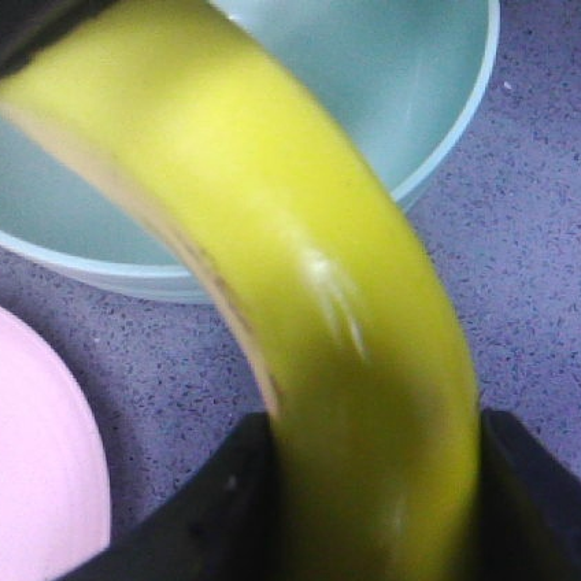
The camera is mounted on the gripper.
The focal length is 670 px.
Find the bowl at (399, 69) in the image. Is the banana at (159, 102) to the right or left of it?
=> left
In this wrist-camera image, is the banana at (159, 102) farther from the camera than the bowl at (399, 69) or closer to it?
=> closer
